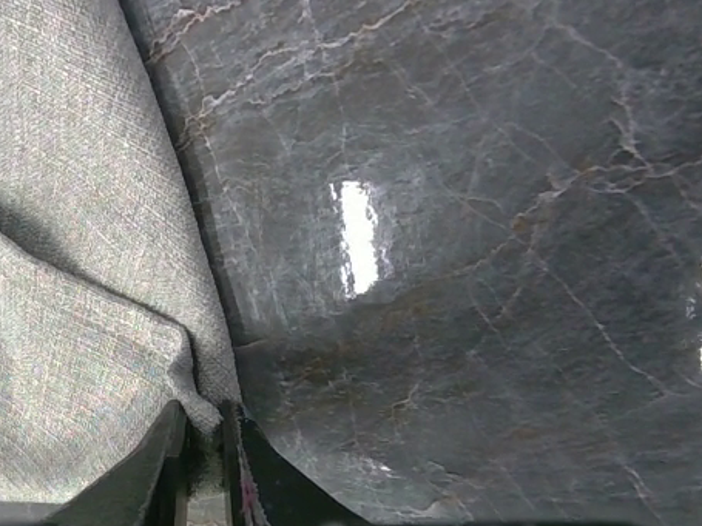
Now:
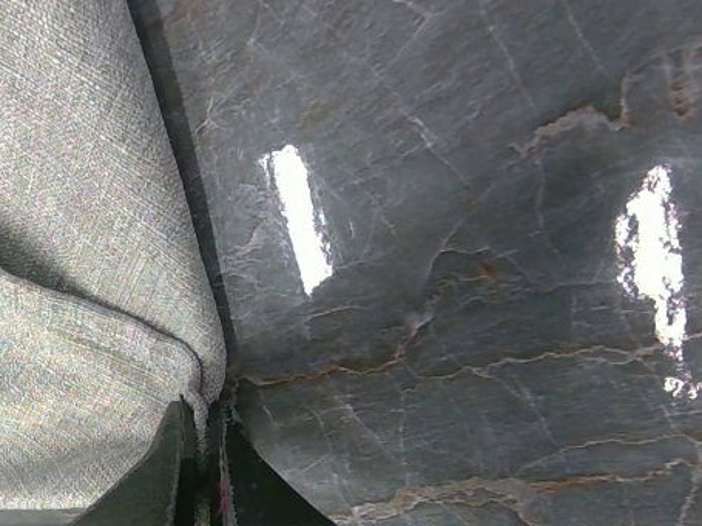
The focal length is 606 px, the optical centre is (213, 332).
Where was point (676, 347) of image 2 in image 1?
out of view
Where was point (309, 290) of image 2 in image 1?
out of view
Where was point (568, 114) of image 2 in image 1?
out of view
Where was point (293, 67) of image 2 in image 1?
[512, 388]
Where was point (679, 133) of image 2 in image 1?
out of view
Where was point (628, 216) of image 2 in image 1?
out of view
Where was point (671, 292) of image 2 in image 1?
out of view
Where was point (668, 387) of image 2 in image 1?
out of view
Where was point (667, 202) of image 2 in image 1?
out of view
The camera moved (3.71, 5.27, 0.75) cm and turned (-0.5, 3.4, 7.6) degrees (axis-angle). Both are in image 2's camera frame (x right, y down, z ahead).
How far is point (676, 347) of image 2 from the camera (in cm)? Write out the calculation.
Same point in image 1: out of view, so can't triangulate
Depth by eye ≈ 10.1 cm
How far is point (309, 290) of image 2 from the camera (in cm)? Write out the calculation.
Same point in image 1: out of view, so can't triangulate
Depth by eye ≈ 12.9 cm
